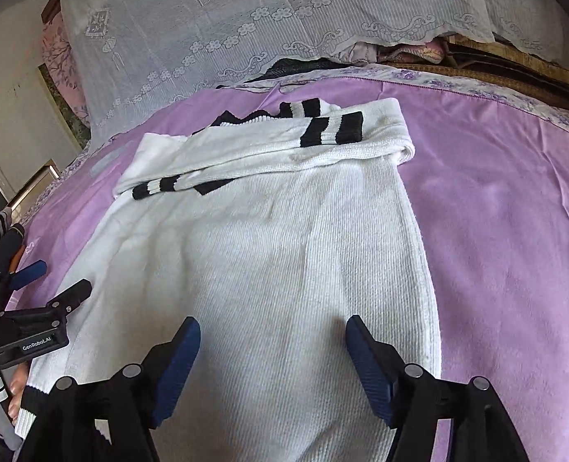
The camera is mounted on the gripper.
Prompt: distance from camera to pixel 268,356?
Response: About 108 millimeters.

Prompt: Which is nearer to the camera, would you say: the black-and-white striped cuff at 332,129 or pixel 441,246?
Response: Pixel 441,246.

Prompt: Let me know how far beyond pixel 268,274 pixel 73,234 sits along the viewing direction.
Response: About 111 millimeters.

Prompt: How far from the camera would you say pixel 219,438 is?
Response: About 81 millimeters.

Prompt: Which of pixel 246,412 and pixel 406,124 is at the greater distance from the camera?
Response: Pixel 406,124.

